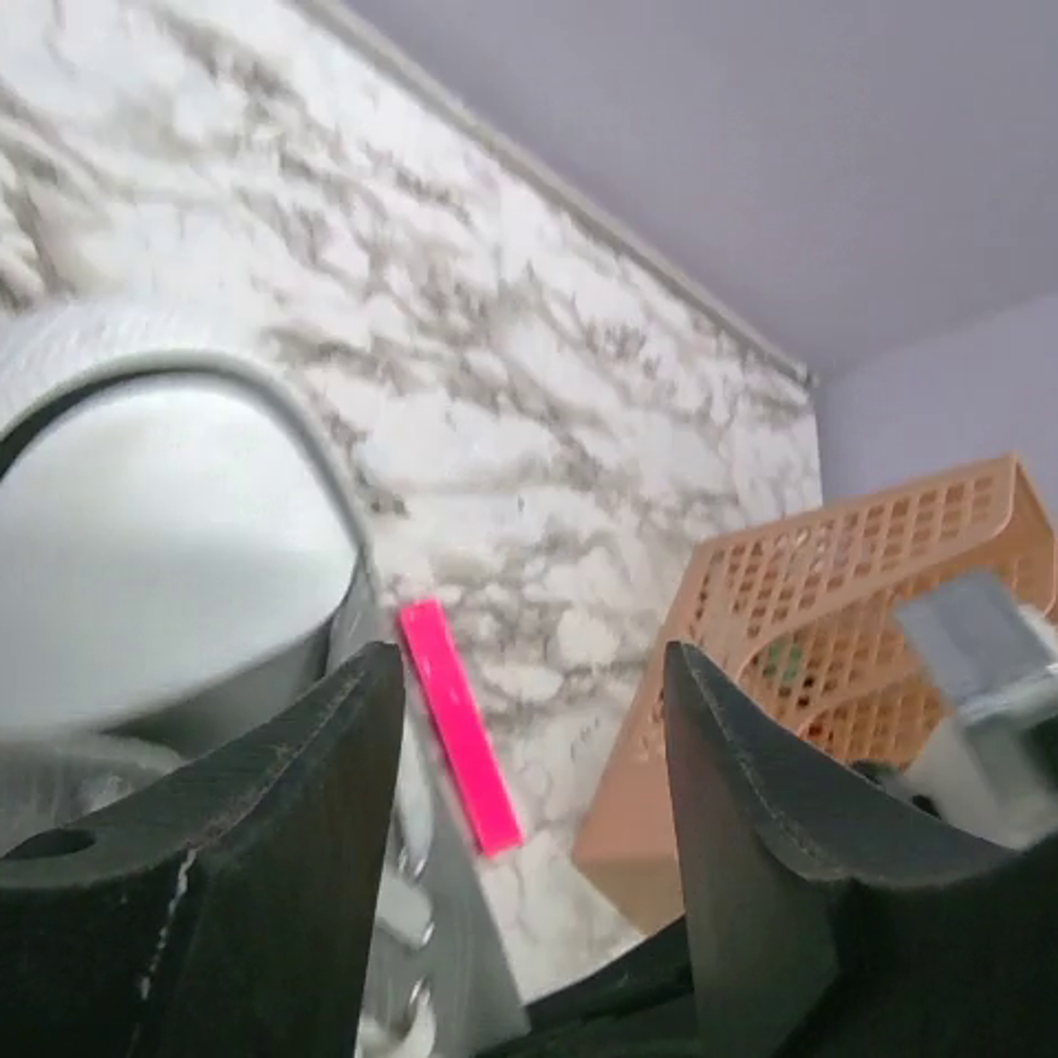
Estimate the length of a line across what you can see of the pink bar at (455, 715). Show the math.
Physical span ≈ 15.8 cm
Opposite edges: (415, 602), (503, 849)
Span in pixels = sqrt((503 - 415)^2 + (849 - 602)^2) = 262 px
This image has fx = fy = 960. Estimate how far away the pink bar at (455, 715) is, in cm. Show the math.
Depth = focal length * physical span / span in pixels = 960 * 15.8 / 262 = 57.9 cm
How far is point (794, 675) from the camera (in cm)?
76.1
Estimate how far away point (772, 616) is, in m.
0.718
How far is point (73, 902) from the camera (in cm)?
5.0
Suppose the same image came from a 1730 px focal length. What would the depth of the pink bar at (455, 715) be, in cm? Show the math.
Depth = focal length * physical span / span in pixels = 1730 * 15.8 / 262 = 104.3 cm
